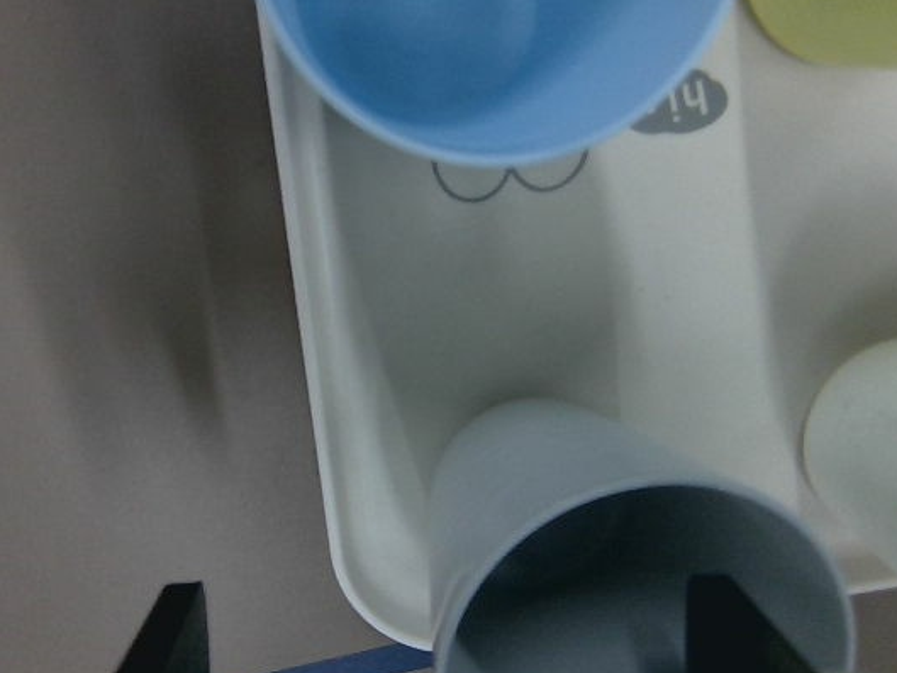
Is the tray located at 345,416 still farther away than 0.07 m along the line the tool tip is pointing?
No

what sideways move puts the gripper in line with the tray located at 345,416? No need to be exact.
Left by 2 cm

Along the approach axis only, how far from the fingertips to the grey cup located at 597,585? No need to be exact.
Around 5 cm

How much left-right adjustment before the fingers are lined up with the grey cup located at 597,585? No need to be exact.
Right by 4 cm

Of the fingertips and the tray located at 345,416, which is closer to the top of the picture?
The tray located at 345,416

